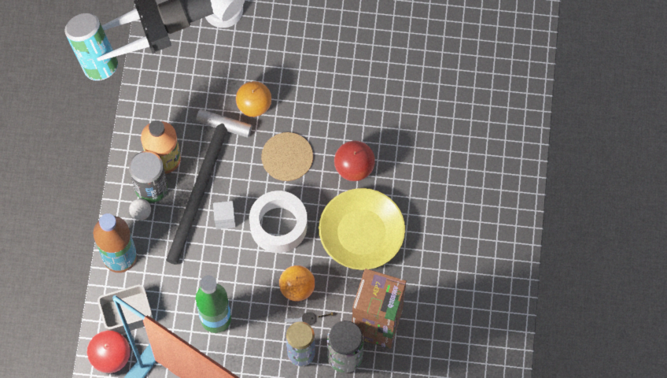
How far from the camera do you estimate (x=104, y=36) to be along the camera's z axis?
3293 mm

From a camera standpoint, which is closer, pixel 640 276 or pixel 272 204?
pixel 272 204

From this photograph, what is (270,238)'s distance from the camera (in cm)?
348.1

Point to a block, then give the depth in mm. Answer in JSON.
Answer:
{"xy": [224, 215], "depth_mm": 3492}

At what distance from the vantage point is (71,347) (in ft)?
13.876

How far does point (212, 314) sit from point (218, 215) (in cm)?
23.5

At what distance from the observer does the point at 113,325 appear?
136.48 inches

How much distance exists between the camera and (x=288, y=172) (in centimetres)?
357.5

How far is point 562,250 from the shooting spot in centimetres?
431.7

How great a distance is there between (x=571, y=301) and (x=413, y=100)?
0.879m

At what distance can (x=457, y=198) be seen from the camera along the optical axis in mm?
3562

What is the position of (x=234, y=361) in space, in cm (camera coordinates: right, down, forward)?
(-19.0, 33.2, 344.6)

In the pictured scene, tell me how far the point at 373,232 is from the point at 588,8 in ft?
4.191

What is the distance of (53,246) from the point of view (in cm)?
431.5

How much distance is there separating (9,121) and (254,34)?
0.991 meters

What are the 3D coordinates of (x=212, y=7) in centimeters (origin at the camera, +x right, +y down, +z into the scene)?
(-22.3, -33.5, 330.8)

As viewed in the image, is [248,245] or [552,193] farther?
[552,193]

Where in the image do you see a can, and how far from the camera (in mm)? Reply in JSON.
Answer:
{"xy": [90, 46], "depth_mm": 3273}
